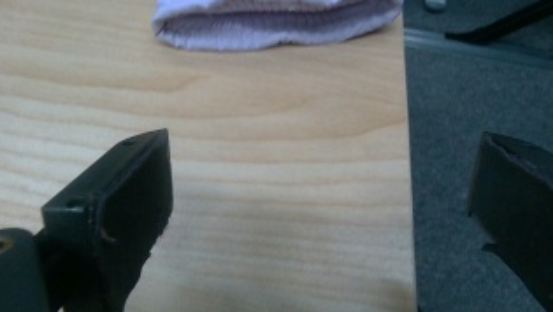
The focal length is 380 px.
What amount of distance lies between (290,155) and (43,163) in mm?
90

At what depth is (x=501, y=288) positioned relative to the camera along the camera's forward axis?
0.75m

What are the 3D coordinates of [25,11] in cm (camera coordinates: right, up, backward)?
(-13.1, 7.6, -19.6)

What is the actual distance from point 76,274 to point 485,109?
1.14 metres

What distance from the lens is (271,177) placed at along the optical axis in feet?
0.45

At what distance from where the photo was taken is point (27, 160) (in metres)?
0.14

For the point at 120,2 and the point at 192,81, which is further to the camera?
the point at 120,2

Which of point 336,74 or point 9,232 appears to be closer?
point 9,232

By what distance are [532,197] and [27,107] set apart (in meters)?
0.17

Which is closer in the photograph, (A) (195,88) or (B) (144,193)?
(B) (144,193)

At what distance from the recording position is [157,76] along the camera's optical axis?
6.65 inches

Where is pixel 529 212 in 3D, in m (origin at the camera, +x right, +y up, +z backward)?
(0.049, -0.011, -0.073)

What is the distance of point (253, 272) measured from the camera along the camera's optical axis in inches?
4.62

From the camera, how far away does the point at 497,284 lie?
0.75 m

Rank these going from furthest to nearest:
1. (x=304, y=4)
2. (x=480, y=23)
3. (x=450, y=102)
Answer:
(x=480, y=23) > (x=450, y=102) > (x=304, y=4)

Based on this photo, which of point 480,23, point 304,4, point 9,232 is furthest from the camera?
point 480,23

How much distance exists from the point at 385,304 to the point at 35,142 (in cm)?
13.6

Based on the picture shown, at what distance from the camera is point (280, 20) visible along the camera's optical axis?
175 mm

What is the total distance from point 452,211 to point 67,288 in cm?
89.0

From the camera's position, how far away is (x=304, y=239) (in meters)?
0.12

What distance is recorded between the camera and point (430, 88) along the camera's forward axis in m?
1.06

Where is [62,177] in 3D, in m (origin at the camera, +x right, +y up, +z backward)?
(-0.076, -0.008, -0.136)

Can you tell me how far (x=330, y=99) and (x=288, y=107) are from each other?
0.02 m
